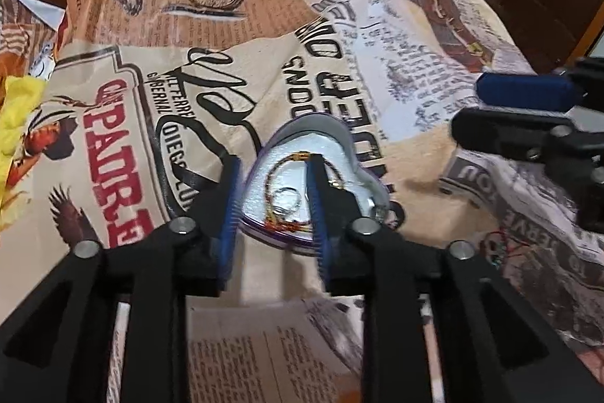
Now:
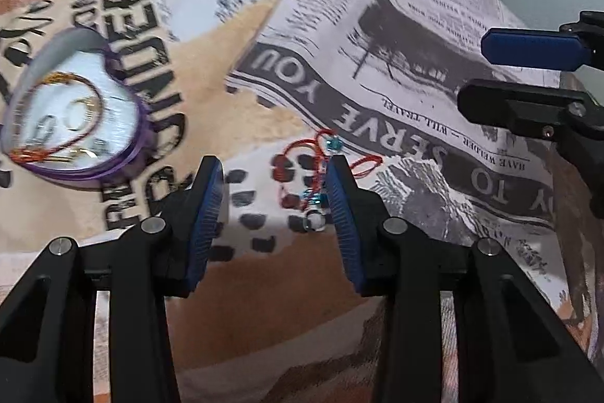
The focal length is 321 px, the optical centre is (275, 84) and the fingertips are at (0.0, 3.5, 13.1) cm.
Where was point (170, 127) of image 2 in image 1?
[388, 211]
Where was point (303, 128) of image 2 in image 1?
[493, 224]
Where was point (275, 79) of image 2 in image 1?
[477, 188]
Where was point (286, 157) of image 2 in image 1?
[484, 242]
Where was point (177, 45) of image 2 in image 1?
[386, 143]
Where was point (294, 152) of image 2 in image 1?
[488, 239]
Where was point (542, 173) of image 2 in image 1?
out of view
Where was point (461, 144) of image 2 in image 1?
[564, 240]
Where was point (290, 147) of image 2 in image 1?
[486, 236]
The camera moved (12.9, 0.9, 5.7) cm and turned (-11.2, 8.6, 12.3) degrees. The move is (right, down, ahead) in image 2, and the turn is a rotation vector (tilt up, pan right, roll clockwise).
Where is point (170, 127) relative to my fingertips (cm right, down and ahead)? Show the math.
In image 1: (388, 211)
Lens distortion: too large to triangulate
Depth ≈ 19.0 cm
Right of the camera ≈ -6.5 cm
Down from the camera ≈ 2.6 cm
Offset = (right, down, depth) - fingertips = (-6.5, 2.6, 19.0) - (0.0, 3.5, 13.1) = (-6.5, -0.9, 5.9) cm
Between the fingers? no
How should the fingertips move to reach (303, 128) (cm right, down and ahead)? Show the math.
In image 1: (493, 224)
Lens distortion: too large to triangulate
Depth ≈ 15.8 cm
Right of the camera = (x - centre x) × depth / focal length = (303 - 275) × 15.8 / 321 = 1.4 cm
Down from the camera = (y - centre y) × depth / focal length = (128 - 84) × 15.8 / 321 = 2.2 cm
Offset = (right, down, depth) - fingertips = (1.4, 2.2, 15.8) - (0.0, 3.5, 13.1) = (1.4, -1.3, 2.7) cm
Between the fingers? no
